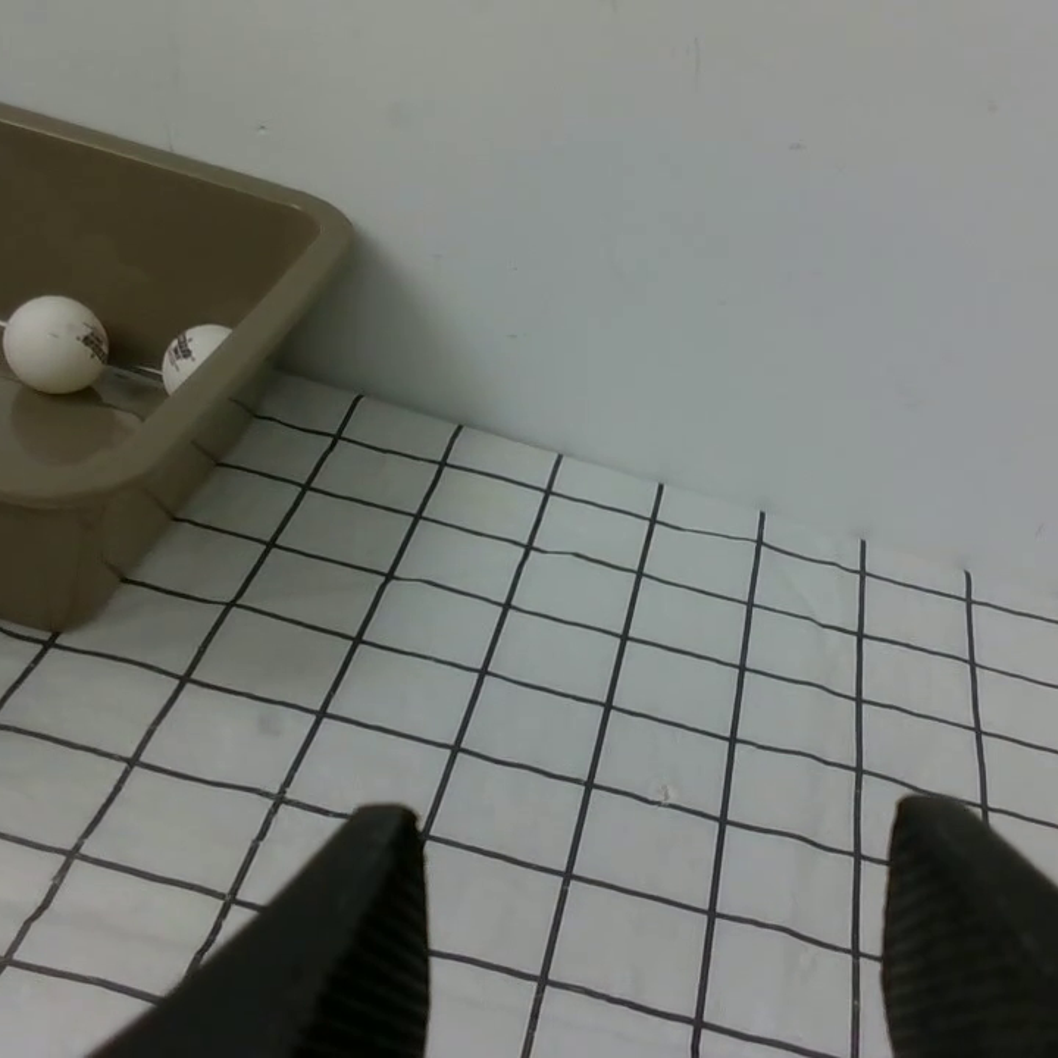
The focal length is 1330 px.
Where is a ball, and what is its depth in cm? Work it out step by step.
Position in the image: (55, 347)
Opposite edges: (55, 296), (55, 393)
Size in the image = 393 - 296 = 97 px
True size ~ 3.9 cm
Depth = focal length * true size / size in the image = 1330 * 3.9 / 97 = 53.5 cm
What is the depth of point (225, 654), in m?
0.47
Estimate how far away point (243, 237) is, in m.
0.55
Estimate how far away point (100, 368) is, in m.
0.55
